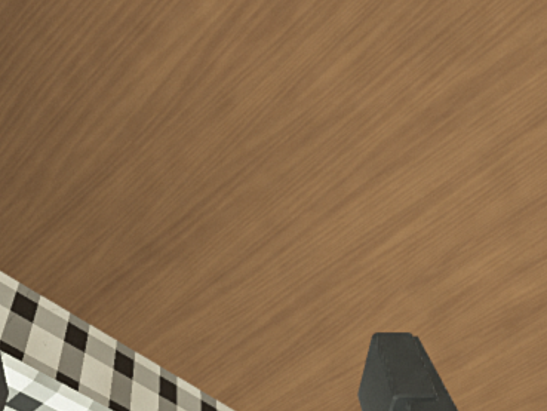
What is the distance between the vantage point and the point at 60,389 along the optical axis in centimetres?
16.7

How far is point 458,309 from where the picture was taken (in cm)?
105.8

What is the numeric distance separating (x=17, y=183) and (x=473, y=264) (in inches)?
27.83

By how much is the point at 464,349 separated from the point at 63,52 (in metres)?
0.84

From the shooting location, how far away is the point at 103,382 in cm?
18.0

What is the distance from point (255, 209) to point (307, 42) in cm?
25.8

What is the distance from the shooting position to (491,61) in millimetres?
799

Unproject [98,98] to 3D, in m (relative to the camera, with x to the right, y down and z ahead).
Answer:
(-0.224, -0.137, 0.759)

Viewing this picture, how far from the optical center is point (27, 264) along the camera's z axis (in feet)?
2.95

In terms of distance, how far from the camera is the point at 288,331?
1047 millimetres

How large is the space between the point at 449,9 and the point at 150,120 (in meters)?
0.39

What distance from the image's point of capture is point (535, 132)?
0.87 m

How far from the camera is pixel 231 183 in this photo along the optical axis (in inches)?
33.80

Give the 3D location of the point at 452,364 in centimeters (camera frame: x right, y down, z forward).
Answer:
(31.9, 28.5, 114.0)

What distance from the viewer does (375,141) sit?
0.85 meters

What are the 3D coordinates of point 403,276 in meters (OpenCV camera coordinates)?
(0.206, 0.113, 1.001)
